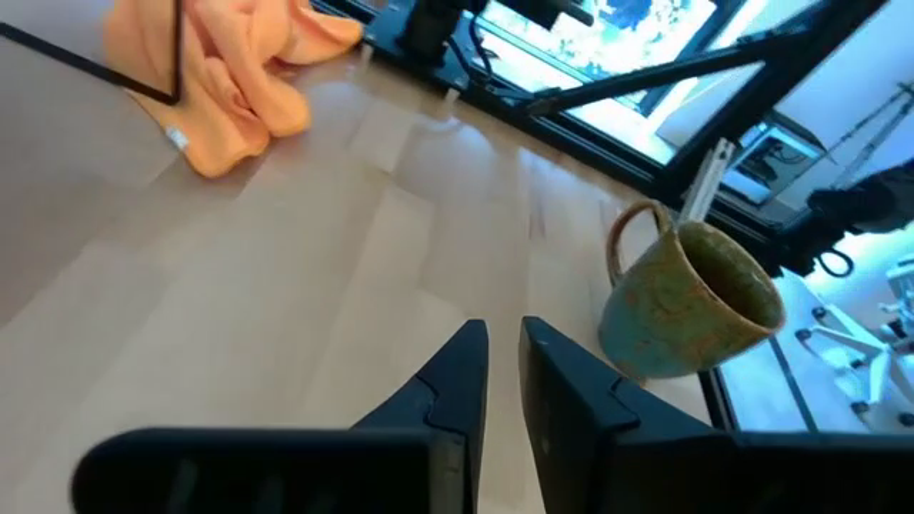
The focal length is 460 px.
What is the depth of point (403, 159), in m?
0.434
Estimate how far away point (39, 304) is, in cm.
22.6
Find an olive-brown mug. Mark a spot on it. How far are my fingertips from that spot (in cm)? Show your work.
Where the fingertips would meet: at (504, 342), depth ~ 11.0 cm
Olive-brown mug: at (687, 297), depth ~ 30.8 cm
Forward = object depth - fingertip depth = 30.8 - 11.0 = 19.8 cm
Right of the fingertips ~ 14.1 cm
Down from the fingertips ~ 0.5 cm
Total distance = sqrt(forward**2 + right**2 + down**2) = sqrt(19.8**2 + 14.1**2 + 0.5**2) = 24.3 cm
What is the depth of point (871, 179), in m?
0.591
